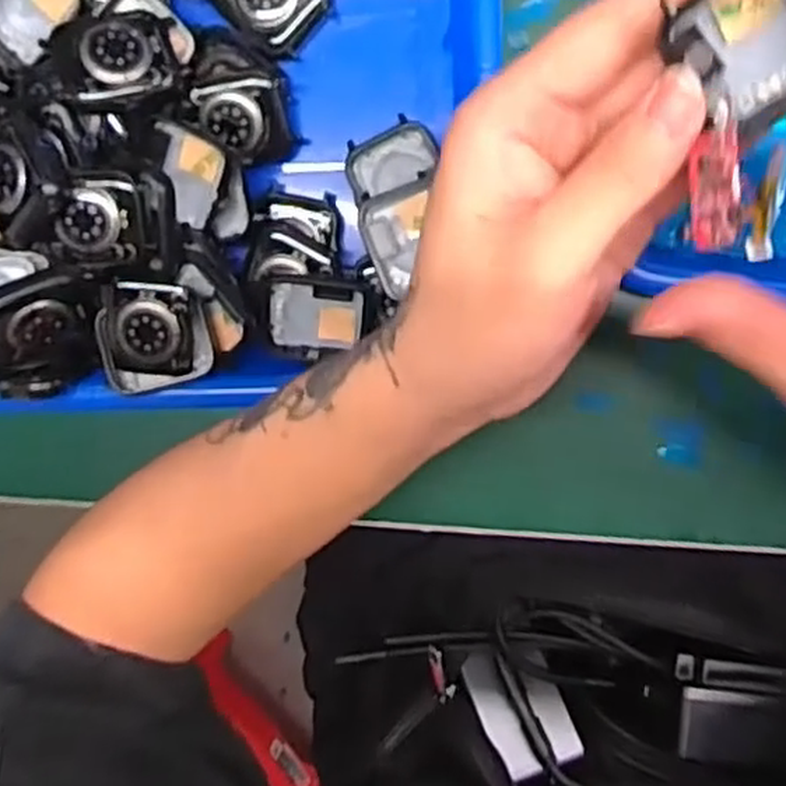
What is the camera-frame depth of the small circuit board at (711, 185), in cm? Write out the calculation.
Edges: (712, 125), (716, 250)
Actual span across the view ≈ 3.3 cm
Span in the image = √((716 − 712)² + (250 − 125)²) = 125 px
Focal length ≈ 860 px
Distance = focal length × actual span ÷ span in the image = 860 × 3.3 ÷ 125 = 22.7 cm
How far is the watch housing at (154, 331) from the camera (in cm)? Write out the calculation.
Edges: (95, 337), (210, 337)
Actual span across the view ≈ 4.5 cm
Span in the image = 210 − 95 = 115 px
Distance = focal length × actual span ÷ span in the image = 860 × 4.5 ÷ 115 = 33.7 cm
